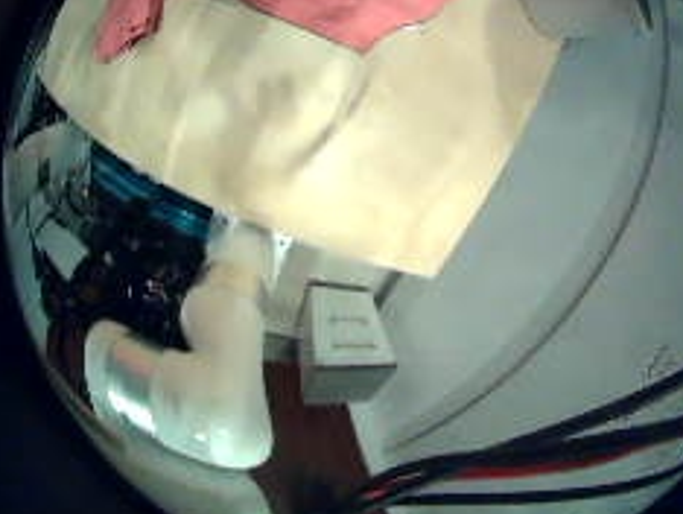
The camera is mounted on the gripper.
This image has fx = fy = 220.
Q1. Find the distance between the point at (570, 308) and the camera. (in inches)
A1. 17.5 in

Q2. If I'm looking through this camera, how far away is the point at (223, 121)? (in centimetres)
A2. 23.0 cm

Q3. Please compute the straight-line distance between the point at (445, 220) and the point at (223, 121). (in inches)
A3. 14.6 in

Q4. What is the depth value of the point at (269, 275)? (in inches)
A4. 11.9 in

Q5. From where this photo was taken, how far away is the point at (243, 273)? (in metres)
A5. 0.262 m

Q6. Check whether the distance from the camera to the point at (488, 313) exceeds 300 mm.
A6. Yep

